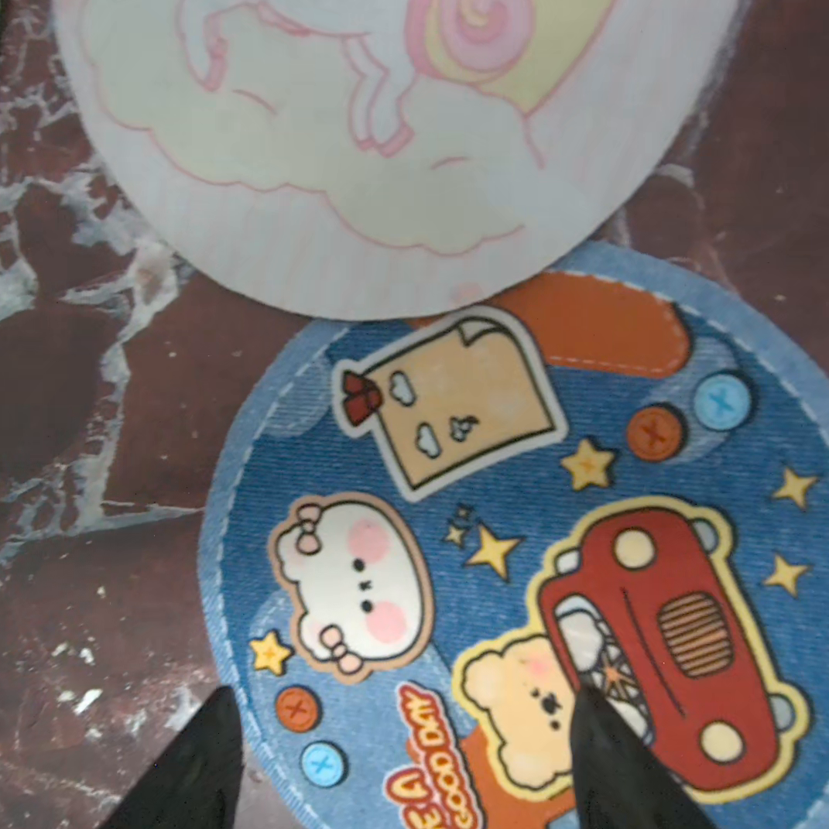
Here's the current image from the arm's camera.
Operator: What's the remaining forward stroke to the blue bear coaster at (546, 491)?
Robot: 2.1 in
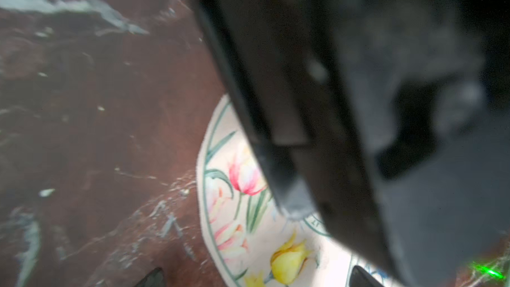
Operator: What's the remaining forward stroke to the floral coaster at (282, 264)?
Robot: 0.6 in
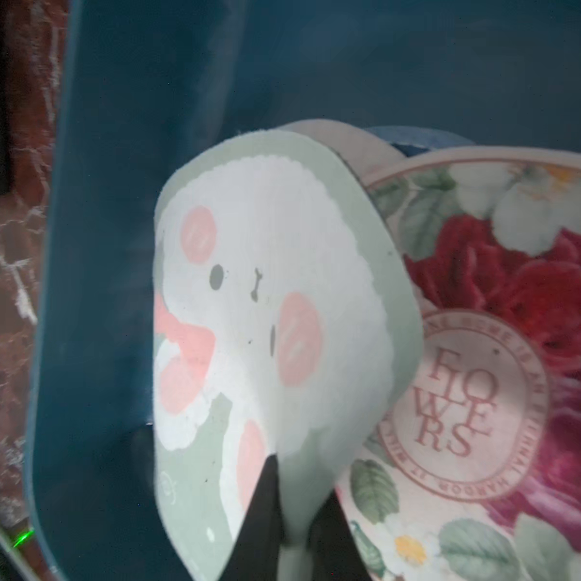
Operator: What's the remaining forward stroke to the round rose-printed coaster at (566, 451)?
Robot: 0.3 in
